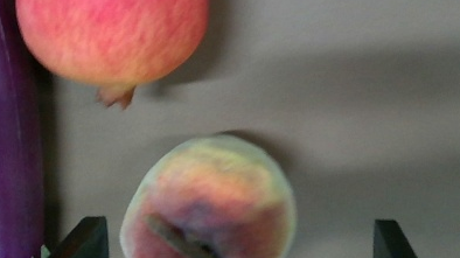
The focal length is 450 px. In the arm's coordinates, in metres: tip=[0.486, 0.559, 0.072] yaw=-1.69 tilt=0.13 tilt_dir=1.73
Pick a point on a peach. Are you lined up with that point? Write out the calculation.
Peach: at (208, 228)
Going straight down, the gripper lands at: (252, 209)
Error right in the image ≈ -0.018 m
Error up in the image ≈ -0.007 m
Image right, in the arm's axes = (cos(yaw), sin(yaw)) = (cos(-1.69), sin(-1.69)) = (-0.119, -0.993)
Image up, in the arm's axes = (-sin(yaw), cos(yaw)) = (0.993, -0.119)
Move = error right × image right + error up × image up = -0.018 × (-0.119, -0.993) + (-0.007) × (0.993, -0.119) = (-0.005, 0.019) m
Target = tip + move = (0.486, 0.559) + (-0.005, 0.019) = (0.481, 0.578) m
Distance to move = √((-0.005)² + 0.019²) = 0.01965 m
Lined up (within 0.02 m)? 0.01965 < 0.02, so yes
